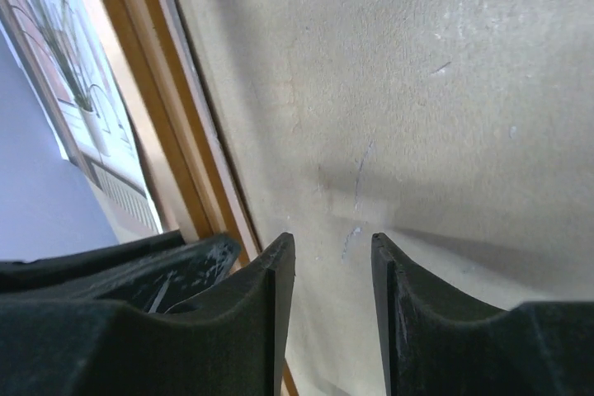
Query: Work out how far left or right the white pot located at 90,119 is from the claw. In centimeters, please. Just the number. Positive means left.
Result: 22.8
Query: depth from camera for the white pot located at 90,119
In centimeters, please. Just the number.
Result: 33.1
